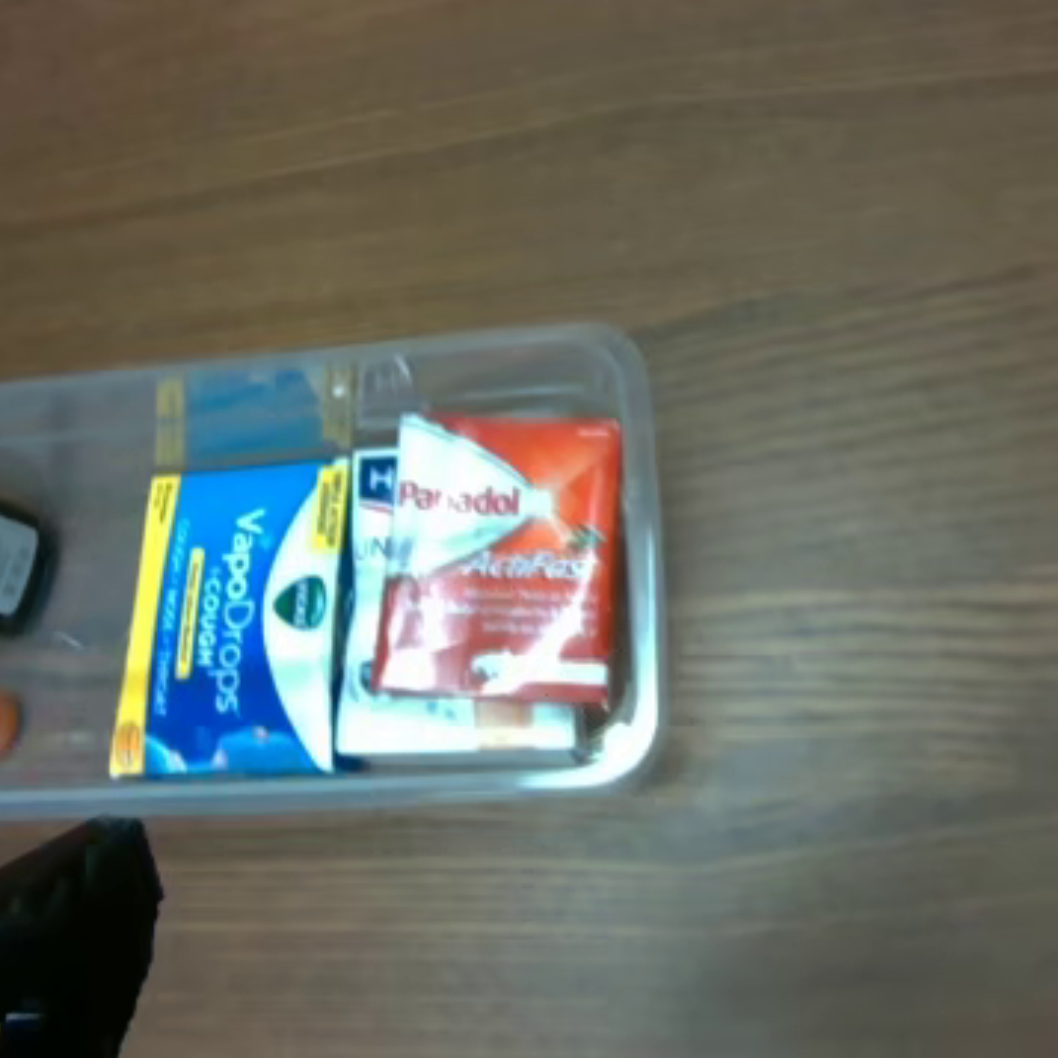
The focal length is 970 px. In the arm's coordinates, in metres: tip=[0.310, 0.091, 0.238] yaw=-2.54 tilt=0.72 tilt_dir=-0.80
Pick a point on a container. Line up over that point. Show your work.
Container: pixel (63, 440)
Going straight down, the gripper lands at: (704, 821)
Offset right in the image ~ -0.225 m
Offset up in the image ~ 0.130 m
Image right, in the arm's axes = (cos(yaw), sin(yaw)) = (cos(-2.54), sin(-2.54)) = (-0.824, -0.566)
Image up, in the arm's axes = (-sin(yaw), cos(yaw)) = (0.566, -0.824)
Move = offset right * image right + offset up * image up = -0.225 * (-0.824, -0.566) + 0.130 * (0.566, -0.824) = (0.259, 0.020) m
New position = tip + move = (0.310, 0.091) + (0.259, 0.020) = (0.569, 0.111) m
Distance to move = sqrt(0.259**2 + 0.020**2) = 0.260 m
Already lined up (within 0.02 m)? 0.260 >= 0.02, so no
